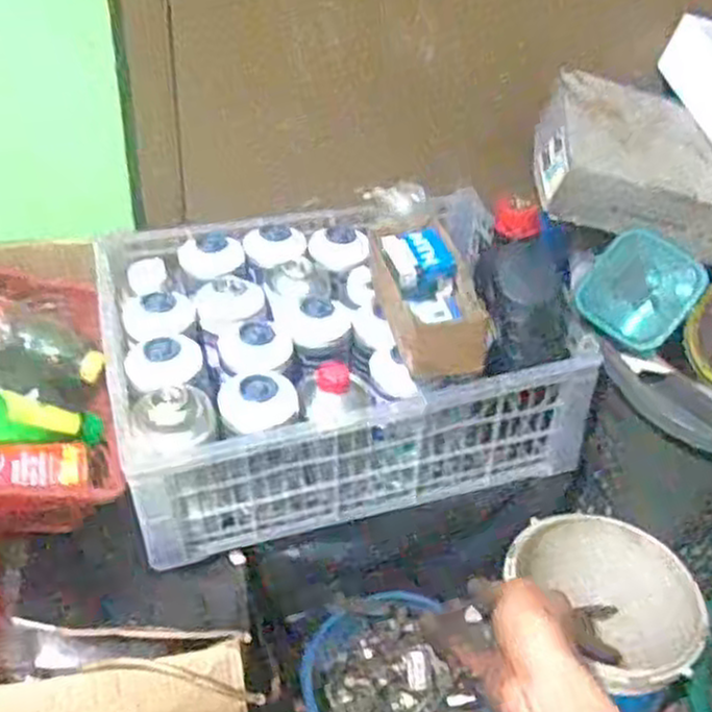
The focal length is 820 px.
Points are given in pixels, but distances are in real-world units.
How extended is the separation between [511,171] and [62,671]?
0.706 meters

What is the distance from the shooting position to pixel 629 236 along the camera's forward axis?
28.97 inches

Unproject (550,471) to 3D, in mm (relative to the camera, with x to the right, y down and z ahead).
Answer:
(195, 116, 807)

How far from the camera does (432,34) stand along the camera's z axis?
905 mm

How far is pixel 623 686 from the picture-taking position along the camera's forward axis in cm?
65.2

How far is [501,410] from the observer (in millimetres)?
730

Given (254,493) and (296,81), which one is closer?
(254,493)

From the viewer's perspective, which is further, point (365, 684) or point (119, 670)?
point (365, 684)

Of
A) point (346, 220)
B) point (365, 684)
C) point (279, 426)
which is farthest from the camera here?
point (346, 220)

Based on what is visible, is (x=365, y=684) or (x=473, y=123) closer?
(x=365, y=684)

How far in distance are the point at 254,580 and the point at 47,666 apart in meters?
0.197

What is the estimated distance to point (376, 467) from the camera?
0.732 metres

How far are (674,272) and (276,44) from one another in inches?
18.07

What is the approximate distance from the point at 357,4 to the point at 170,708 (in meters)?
0.705

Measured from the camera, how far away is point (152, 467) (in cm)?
63.9

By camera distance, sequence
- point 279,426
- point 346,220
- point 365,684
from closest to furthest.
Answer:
point 279,426 < point 365,684 < point 346,220

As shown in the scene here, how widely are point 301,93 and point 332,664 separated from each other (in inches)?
23.19

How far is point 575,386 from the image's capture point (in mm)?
731

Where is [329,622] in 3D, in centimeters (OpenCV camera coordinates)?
(-2.6, 26.4, 79.2)

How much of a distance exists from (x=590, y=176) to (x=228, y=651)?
524 millimetres

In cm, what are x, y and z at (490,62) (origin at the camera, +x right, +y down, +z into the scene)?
(14.8, -32.1, 92.5)

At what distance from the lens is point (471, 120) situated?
945 mm

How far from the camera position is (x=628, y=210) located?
2.424 ft
